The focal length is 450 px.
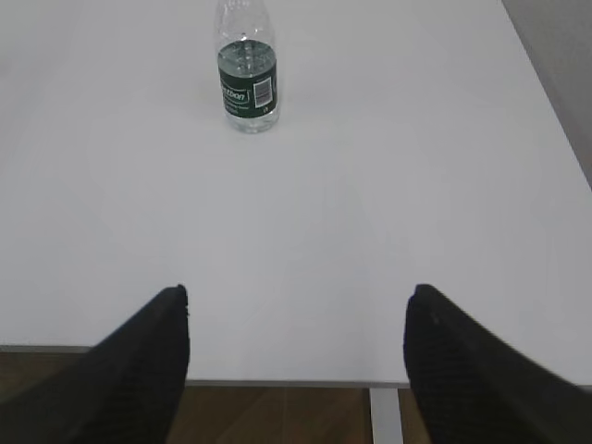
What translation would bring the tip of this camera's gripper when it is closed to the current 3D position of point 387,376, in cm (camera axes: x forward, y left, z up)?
(21.6, -6.7, -10.2)

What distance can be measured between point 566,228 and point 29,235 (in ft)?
1.597

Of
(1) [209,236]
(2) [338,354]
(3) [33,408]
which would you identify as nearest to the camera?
(3) [33,408]

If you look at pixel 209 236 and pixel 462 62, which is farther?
pixel 462 62

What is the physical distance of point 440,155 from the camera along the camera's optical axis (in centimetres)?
47.3

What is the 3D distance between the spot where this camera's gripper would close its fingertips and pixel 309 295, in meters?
0.262

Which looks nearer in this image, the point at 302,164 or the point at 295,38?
the point at 302,164

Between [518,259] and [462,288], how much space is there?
0.060m

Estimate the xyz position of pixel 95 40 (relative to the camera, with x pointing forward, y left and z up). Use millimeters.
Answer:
(595, 263, 214)

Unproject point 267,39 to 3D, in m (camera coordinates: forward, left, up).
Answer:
(0.424, 0.028, 0.154)

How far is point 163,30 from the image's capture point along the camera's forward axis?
61.0 cm

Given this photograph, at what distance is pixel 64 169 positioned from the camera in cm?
46.2

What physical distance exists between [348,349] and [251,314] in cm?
8.2

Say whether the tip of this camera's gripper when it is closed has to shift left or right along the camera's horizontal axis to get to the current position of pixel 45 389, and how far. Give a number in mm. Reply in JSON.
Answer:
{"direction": "left", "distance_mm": 39}

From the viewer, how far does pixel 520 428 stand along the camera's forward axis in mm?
65

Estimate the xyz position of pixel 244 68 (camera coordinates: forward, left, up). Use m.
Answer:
(0.426, 0.050, 0.127)

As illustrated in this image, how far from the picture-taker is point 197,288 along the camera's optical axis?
0.383 meters

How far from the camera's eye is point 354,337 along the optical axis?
35.6 cm

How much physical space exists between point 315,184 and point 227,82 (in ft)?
0.433

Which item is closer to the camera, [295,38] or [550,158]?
[550,158]

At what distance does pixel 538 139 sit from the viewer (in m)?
0.484

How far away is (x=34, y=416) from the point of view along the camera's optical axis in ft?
0.211

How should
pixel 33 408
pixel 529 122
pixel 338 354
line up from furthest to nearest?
pixel 529 122 > pixel 338 354 > pixel 33 408

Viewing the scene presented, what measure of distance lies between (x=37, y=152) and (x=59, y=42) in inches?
7.79

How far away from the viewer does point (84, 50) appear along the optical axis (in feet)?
1.908

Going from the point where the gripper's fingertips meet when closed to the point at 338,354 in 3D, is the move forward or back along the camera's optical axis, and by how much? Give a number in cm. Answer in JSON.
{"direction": "forward", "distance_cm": 22.7}

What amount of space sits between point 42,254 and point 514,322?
1.320 feet
